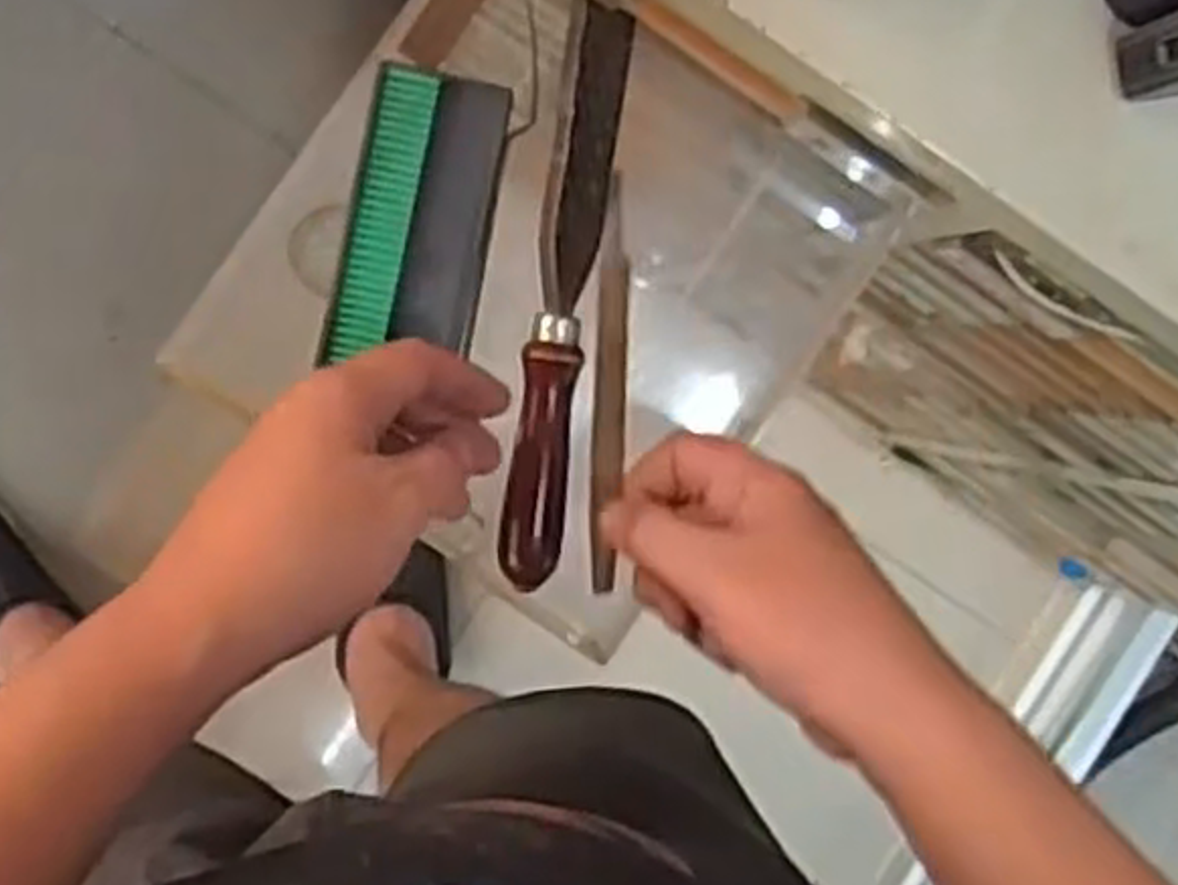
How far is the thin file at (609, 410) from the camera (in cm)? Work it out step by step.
Edge pixels: (617, 175), (603, 594)
True span ≈ 17.6 cm
Span in the image = √((617 − 603)² + (594 − 175)²) = 419 px
Focal length ≈ 1430 px
Depth = focal length × true span / span in the image = 1430 × 17.6 / 419 = 60.1 cm
